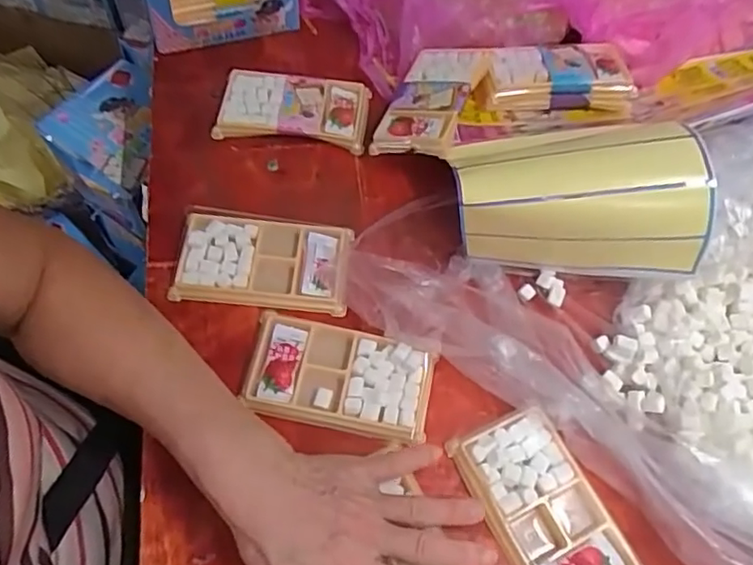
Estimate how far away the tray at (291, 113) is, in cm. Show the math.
Opposite edges: (221, 103), (366, 120)
Physical size ~ 13.7 cm
Size in the image = sqrt((366 - 221)**2 + (120 - 103)**2) = 146 px
Focal length ~ 610 px
Depth = focal length * physical size / size in the image = 610 * 13.7 / 146 = 57.2 cm
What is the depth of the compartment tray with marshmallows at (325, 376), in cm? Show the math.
Opposite edges: (250, 360), (428, 401)
Physical size ~ 13.6 cm
Size in the image = sqrt((428 - 250)**2 + (401 - 360)**2) = 183 px
Depth = focal length * physical size / size in the image = 610 * 13.6 / 183 = 45.3 cm
